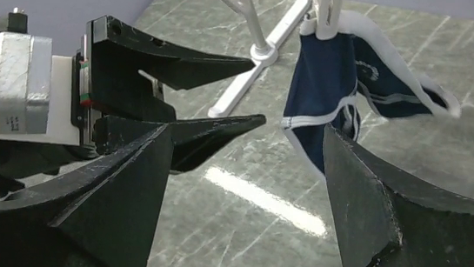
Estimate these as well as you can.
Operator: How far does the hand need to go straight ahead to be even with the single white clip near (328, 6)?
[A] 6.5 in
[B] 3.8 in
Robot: B
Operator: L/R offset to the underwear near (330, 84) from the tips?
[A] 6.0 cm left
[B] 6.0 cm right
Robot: B
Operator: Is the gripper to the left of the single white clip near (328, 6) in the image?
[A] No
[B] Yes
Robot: B
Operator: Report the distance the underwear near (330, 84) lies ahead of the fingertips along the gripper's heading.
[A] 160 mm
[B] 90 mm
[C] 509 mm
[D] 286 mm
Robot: B
